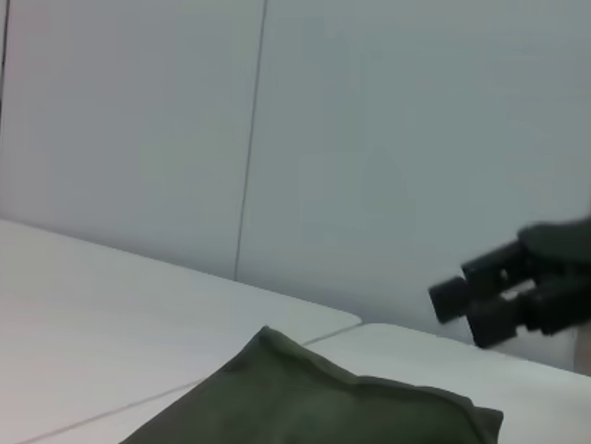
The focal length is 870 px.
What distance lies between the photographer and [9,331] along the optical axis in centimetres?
74.1

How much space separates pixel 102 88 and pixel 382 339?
508 millimetres

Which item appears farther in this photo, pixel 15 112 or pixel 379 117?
pixel 15 112

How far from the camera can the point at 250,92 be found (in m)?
1.005

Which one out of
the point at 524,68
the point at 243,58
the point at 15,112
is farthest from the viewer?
the point at 15,112

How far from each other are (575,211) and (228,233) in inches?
15.82

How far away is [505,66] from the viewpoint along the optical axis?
0.857 metres

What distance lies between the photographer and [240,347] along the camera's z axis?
2.526 feet

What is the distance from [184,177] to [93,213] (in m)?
0.150

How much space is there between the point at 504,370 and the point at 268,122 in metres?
0.388

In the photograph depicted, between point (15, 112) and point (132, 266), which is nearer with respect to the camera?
point (132, 266)

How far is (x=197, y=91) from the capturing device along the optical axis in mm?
1040

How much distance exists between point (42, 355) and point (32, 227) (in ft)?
1.714

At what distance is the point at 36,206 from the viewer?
3.863 ft

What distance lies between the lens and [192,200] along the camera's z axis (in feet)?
3.468

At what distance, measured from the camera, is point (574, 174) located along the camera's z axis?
833mm

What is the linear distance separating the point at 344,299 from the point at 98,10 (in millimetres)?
483

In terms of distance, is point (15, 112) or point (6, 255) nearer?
point (6, 255)

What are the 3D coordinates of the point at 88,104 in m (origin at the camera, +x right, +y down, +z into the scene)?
(-0.265, -0.151, 1.122)

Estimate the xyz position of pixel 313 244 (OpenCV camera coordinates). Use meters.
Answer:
(0.020, 0.026, 0.982)

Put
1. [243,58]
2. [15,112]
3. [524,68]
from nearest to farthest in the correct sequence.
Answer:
[524,68] < [243,58] < [15,112]

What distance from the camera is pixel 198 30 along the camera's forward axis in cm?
103.1

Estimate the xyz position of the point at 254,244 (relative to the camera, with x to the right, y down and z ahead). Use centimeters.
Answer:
(-4.8, 2.7, 101.9)
